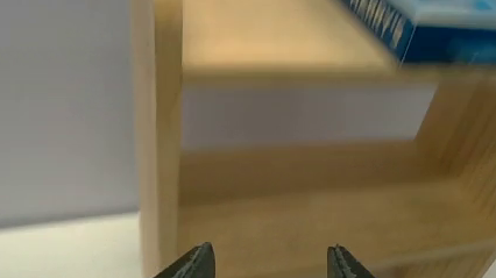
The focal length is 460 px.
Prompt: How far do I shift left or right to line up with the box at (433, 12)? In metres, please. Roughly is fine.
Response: 0.10 meters right

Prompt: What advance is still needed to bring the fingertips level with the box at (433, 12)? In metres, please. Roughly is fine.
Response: approx. 0.20 meters

